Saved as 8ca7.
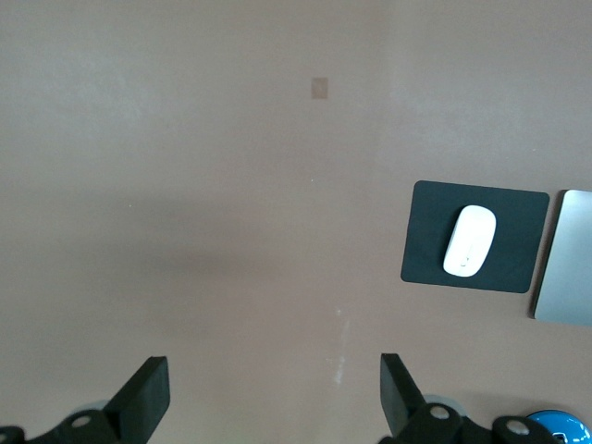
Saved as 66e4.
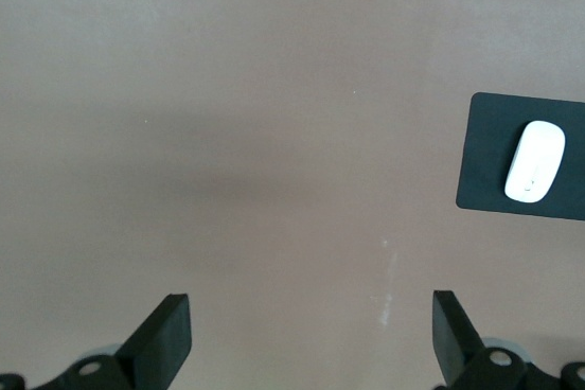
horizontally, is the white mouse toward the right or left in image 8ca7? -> right
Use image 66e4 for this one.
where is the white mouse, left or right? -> right
